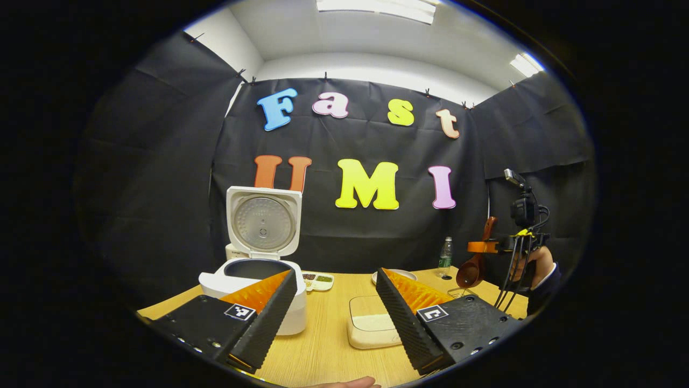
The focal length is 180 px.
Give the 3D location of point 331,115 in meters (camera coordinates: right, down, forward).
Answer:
(-0.080, -0.555, 0.923)

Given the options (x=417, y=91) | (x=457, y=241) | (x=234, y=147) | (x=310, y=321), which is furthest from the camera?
(x=417, y=91)

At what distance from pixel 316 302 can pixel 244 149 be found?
3.016 feet

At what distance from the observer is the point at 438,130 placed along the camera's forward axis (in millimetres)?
968

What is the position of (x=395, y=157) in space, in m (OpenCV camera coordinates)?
(0.297, -0.262, 0.952)

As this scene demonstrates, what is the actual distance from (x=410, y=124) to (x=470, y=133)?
0.55 metres

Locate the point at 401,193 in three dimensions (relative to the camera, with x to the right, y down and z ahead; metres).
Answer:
(0.317, -0.021, 0.924)

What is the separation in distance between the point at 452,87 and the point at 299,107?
4.717 ft

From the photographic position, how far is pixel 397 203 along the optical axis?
2.998ft

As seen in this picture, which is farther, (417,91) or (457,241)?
(417,91)

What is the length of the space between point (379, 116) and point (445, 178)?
0.60m

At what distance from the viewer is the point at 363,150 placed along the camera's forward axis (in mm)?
934

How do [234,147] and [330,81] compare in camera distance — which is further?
[330,81]

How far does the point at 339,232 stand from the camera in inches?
34.10

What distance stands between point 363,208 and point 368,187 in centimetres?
13.3

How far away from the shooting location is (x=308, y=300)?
1.530 feet

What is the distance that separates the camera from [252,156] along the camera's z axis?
83.4cm

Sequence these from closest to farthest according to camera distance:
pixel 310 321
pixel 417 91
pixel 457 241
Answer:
pixel 310 321 < pixel 457 241 < pixel 417 91

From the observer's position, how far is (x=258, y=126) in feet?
2.80

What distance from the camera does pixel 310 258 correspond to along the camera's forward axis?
83.0 cm

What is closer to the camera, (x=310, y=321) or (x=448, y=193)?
(x=310, y=321)

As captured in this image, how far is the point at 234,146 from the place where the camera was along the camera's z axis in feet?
2.64

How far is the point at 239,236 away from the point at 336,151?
69.3 cm
